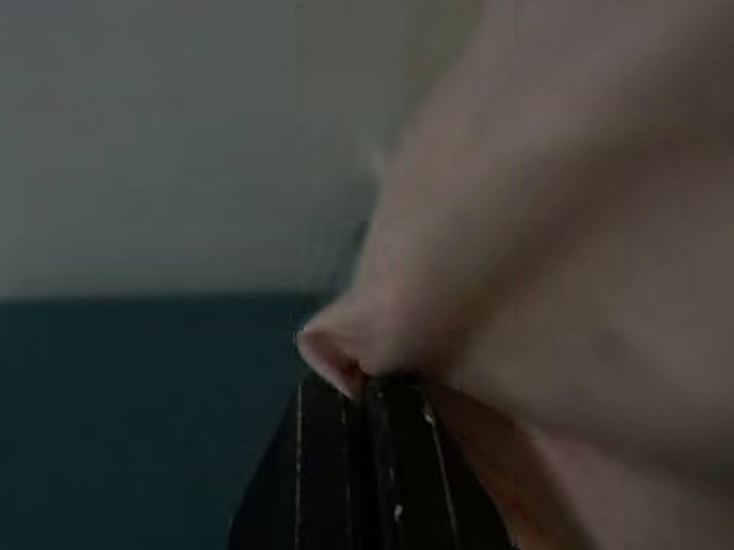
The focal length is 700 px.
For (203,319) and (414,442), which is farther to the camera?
(203,319)

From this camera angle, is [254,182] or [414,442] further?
[254,182]

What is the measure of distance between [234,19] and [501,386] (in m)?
0.755

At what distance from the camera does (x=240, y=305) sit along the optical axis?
0.820m

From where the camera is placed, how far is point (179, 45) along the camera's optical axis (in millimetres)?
760

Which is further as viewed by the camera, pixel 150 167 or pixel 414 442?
pixel 150 167

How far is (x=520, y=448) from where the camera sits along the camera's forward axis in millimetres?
97

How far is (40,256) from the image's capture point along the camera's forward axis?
2.653 ft

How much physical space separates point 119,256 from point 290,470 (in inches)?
31.77

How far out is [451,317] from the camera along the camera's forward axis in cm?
9.2

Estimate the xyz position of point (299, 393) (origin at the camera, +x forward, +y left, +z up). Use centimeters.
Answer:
(9.1, 0.9, -1.5)

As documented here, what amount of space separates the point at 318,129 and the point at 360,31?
4.70 inches

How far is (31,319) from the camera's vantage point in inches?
31.50

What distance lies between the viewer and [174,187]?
0.810m

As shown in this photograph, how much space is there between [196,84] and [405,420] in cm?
75.4

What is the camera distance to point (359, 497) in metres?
0.076

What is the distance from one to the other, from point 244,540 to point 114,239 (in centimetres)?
80.3

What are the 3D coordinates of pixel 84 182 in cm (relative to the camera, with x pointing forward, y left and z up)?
(78.3, 32.4, 10.7)

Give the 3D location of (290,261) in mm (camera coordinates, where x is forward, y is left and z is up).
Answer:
(898, 99, 17)

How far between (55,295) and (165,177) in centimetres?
20.9

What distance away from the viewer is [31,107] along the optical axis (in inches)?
29.40
